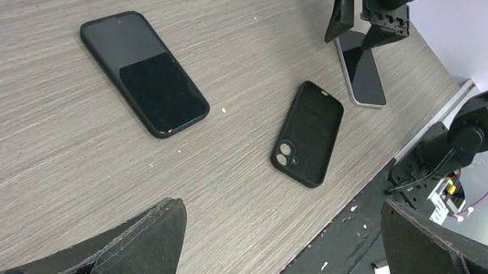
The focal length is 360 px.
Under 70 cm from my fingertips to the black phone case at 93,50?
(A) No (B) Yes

B

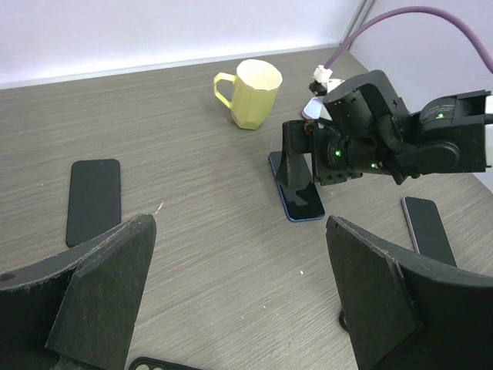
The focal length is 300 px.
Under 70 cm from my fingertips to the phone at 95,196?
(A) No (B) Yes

B

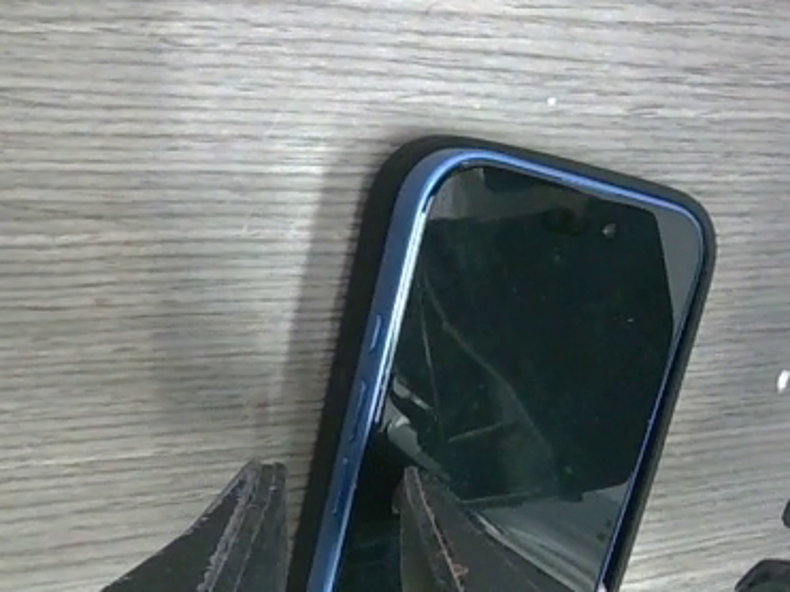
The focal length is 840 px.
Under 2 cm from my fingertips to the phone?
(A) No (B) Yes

A

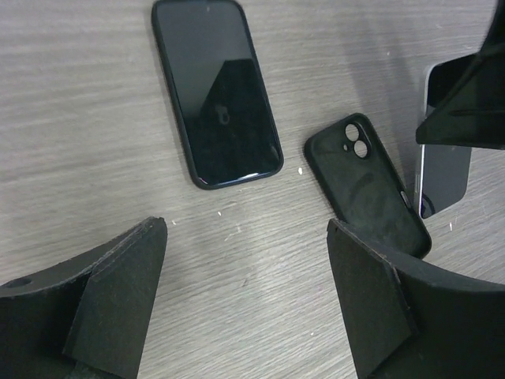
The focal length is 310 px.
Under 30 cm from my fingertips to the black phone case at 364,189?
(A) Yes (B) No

A

